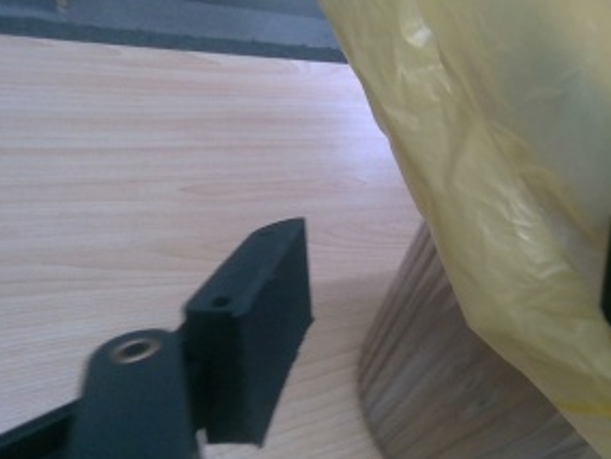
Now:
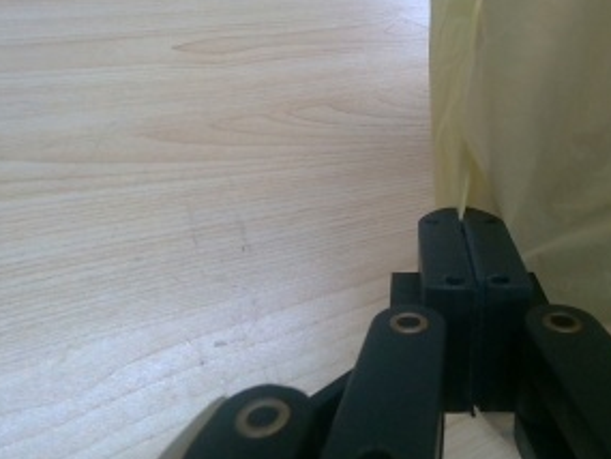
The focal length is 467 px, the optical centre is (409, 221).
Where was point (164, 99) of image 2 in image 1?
[170, 226]
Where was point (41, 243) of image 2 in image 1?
[74, 325]
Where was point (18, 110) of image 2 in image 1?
[65, 229]
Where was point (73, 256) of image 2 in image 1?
[96, 335]
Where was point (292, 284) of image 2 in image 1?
hidden
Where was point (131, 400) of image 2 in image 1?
hidden
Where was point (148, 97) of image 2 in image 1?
[160, 224]
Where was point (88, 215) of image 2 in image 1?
[110, 306]
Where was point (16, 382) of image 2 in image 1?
hidden
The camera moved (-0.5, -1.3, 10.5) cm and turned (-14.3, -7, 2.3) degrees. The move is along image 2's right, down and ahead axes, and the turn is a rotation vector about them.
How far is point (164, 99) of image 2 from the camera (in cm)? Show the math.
In image 1: (170, 226)
Lens distortion: small
Corrected for the turn = (170, 226) rotated by (14.3, 7, -2.3) degrees = (231, 118)
Parallax in x = 231 - 164 = 67 px
Pixels from centre = 231 - 409 = -178 px
Depth = (focal length * move right - pixels from centre * move ahead) / parallax = (467 * (-0.5) - (-178) * 10.5) / 67 = (-233.5 - (-1869)) / 67 = 1635.5 / 67 = 24.4 cm
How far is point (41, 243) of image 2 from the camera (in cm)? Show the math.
In image 1: (74, 325)
Lens distortion: small
Corrected for the turn = (74, 325) rotated by (14.3, 7, -2.3) degrees = (163, 214)
Parallax in x = 163 - 41 = 122 px
Pixels from centre = 163 - 409 = -246 px
Depth = (focal length * move right - pixels from centre * move ahead) / parallax = (467 * (-0.5) - (-246) * 10.5) / 122 = (-233.5 - (-2583)) / 122 = 2349.5 / 122 = 19.3 cm
